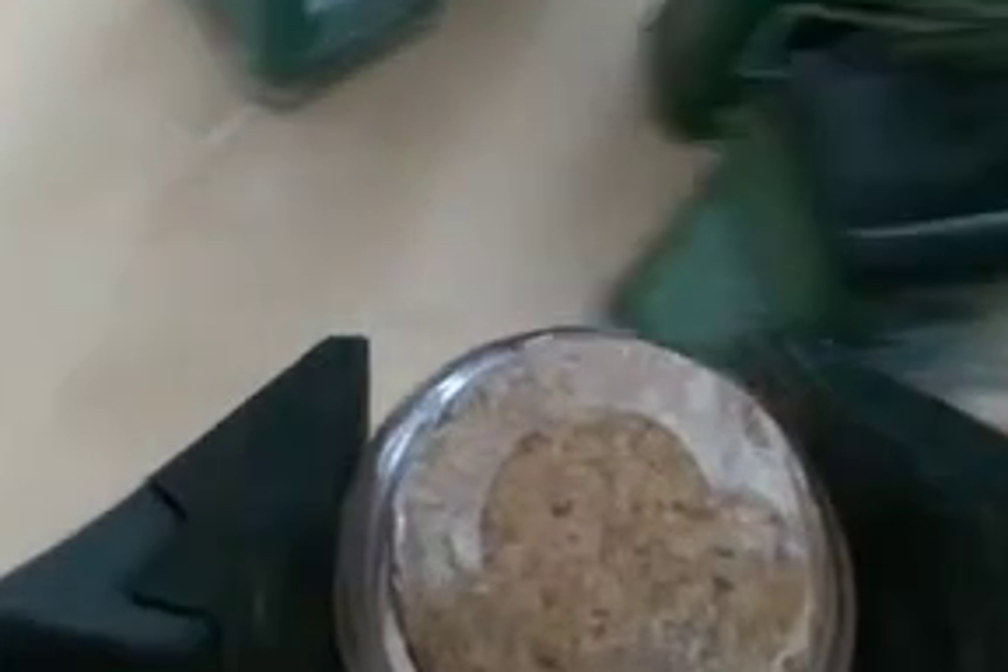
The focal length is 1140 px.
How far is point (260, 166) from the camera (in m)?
0.206
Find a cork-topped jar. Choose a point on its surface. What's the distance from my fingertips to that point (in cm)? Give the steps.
Where the fingertips would meet: at (574, 408), depth ≈ 10.9 cm
Cork-topped jar: at (589, 568), depth ≈ 7.6 cm
Ahead = object depth - fingertip depth = 7.6 - 10.9 = -3.3 cm
Right of the fingertips ≈ -0.2 cm
Down from the fingertips ≈ 0.5 cm
Total distance = √(ahead² + right² + down²) = √((-3.3)² + (-0.2)² + 0.5²) = 3.3 cm
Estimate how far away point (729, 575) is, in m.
0.076
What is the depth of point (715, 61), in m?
0.199
